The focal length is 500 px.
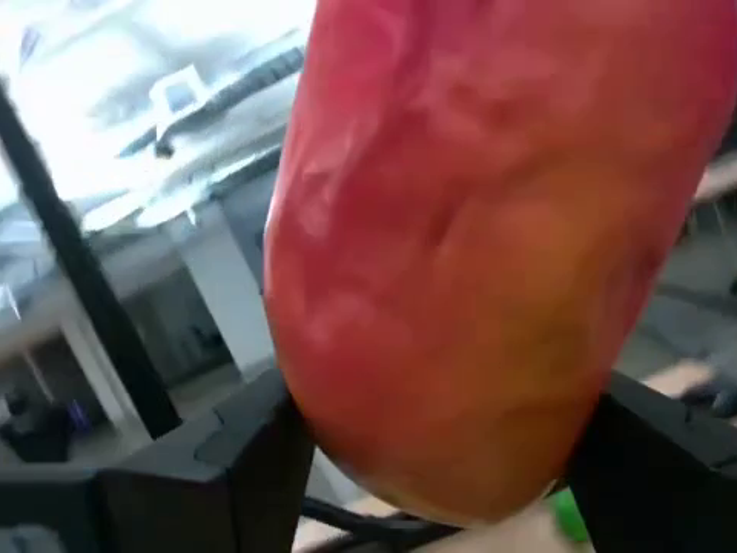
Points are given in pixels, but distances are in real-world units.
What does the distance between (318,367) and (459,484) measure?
0.03 m

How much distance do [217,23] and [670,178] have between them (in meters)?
3.77

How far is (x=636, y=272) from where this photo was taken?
61 millimetres

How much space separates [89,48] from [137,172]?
134.5 centimetres

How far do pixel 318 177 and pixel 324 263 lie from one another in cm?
1.1

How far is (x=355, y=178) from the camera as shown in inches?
2.36

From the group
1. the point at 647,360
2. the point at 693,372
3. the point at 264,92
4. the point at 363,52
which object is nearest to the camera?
the point at 363,52

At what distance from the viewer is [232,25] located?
3.35 metres

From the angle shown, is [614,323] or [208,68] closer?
[614,323]

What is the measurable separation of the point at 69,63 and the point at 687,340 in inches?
153.74

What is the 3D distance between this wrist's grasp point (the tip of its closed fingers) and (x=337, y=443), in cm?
3.9

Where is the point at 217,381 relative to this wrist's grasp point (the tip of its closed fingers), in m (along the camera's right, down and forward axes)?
(-1.586, 1.079, 5.091)

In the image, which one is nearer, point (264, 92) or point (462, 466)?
point (462, 466)

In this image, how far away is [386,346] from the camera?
0.06m

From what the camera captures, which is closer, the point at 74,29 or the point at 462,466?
the point at 462,466

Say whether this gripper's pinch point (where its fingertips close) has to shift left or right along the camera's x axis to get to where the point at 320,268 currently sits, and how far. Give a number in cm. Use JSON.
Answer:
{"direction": "left", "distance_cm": 1.9}

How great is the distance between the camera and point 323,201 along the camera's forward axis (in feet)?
0.21

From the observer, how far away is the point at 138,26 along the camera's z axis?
3055 mm

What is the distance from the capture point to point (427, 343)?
0.06 m

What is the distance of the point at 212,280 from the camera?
5107 mm

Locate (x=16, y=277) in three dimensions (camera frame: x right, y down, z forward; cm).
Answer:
(-300.0, 0.8, 426.1)

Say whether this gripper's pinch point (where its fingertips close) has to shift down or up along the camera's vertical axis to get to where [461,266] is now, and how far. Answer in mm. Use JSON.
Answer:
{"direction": "up", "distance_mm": 20}

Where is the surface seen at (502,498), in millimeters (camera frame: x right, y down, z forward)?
(19, 32, 71)

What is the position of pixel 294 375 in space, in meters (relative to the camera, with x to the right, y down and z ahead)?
(-0.011, 0.015, 0.075)

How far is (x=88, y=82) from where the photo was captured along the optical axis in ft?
10.66

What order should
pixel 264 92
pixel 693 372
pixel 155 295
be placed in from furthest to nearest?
pixel 155 295
pixel 264 92
pixel 693 372

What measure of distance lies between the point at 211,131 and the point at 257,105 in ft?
1.48
